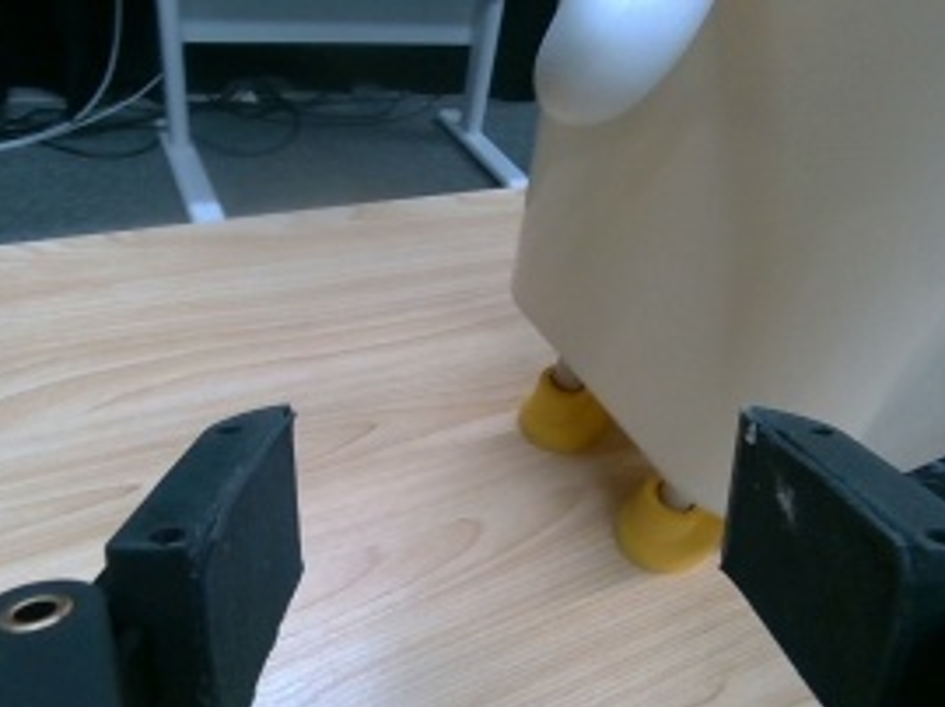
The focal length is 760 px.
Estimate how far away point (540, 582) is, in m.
0.28
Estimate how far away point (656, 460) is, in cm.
23.3
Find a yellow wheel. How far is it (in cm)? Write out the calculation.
Pixel: (666, 533)
Edge pixels: (624, 506), (706, 559)
Size in the image = √((706 − 624)² + (559 − 506)²) = 98 px
Physical size ≈ 3.8 cm
Distance = focal length × physical size ÷ size in the image = 760 × 3.8 ÷ 98 = 29.5 cm
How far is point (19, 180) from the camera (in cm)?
155.7
